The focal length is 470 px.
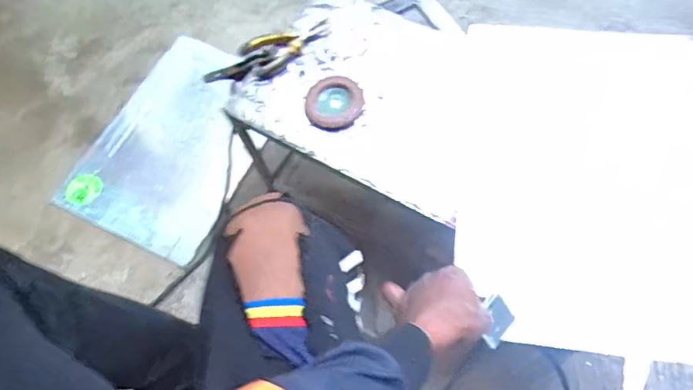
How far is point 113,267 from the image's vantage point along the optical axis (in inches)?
36.62

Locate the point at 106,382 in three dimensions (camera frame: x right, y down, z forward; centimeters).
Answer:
(-25.5, 20.0, 50.3)

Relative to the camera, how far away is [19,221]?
0.976m

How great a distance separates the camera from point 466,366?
81.8 cm

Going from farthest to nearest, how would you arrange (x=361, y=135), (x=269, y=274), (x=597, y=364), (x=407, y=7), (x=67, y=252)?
(x=407, y=7) → (x=67, y=252) → (x=597, y=364) → (x=361, y=135) → (x=269, y=274)

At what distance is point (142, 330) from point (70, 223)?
1.971ft

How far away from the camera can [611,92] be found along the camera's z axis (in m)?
0.718

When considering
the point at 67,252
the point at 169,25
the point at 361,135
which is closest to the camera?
the point at 361,135

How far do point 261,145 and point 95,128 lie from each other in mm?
417

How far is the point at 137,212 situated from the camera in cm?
102.2

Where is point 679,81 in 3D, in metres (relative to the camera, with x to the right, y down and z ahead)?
(0.501, -0.171, 0.690)

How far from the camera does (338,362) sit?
1.071ft

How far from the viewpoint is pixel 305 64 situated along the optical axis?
767mm

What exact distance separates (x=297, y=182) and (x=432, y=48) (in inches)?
15.84

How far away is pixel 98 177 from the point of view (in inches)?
41.16

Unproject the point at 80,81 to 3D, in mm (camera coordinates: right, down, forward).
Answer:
(-629, -269, 1145)

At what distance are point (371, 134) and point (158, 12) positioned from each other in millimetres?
881

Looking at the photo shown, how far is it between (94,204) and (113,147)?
14.2cm

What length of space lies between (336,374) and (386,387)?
0.040m

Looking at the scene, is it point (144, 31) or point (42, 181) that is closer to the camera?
point (42, 181)

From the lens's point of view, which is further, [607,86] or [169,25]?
[169,25]

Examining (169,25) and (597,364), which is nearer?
(597,364)

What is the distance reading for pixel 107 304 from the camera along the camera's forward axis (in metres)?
0.529
